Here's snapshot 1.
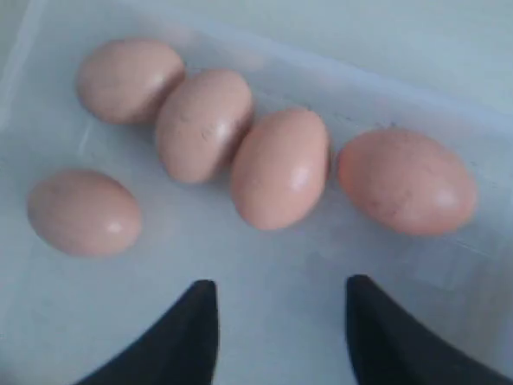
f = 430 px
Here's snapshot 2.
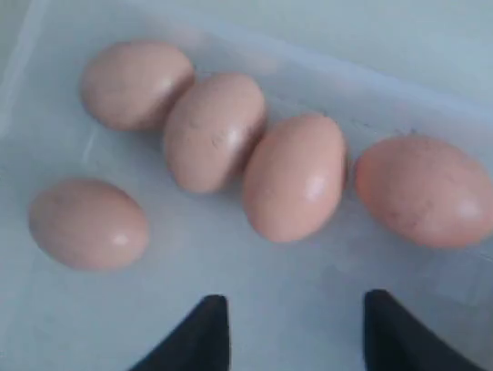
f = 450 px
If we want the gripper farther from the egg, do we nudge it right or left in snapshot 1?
right
